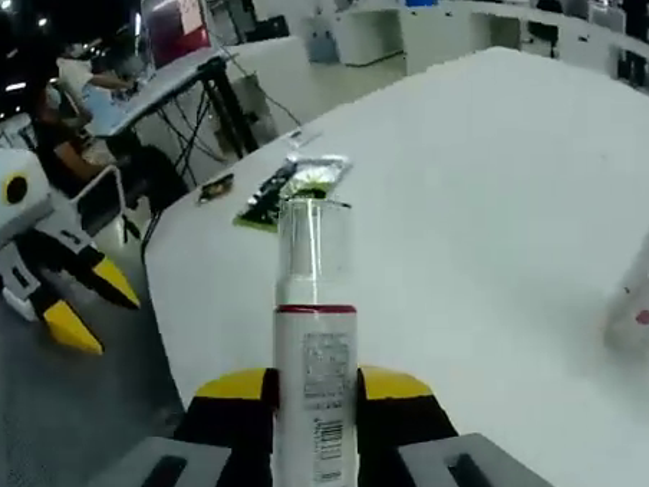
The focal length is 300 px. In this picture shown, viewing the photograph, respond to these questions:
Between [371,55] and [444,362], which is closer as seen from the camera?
[444,362]

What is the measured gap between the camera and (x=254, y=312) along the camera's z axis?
0.910ft

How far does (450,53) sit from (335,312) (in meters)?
2.842

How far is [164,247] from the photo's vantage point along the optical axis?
393 millimetres

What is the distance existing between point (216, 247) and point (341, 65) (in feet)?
12.680

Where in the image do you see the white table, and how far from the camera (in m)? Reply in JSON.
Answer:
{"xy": [498, 184], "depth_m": 0.308}

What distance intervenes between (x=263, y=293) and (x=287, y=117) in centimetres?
191.4

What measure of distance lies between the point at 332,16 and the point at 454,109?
3.475 m

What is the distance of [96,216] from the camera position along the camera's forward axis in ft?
3.898

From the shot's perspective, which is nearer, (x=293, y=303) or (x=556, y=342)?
(x=293, y=303)

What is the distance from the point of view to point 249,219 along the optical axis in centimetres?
37.9

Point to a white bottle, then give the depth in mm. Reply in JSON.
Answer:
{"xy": [315, 371], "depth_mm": 96}

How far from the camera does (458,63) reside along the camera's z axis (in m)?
0.645

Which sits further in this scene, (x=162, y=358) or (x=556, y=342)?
(x=162, y=358)

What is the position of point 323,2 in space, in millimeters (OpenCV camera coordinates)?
(22, -3149, 3053)

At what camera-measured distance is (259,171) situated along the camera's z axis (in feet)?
1.522

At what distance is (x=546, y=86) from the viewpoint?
0.467 meters

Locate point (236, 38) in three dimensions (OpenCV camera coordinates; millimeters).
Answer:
(-1520, -3597, 4275)

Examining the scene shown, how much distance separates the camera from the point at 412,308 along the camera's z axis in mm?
239
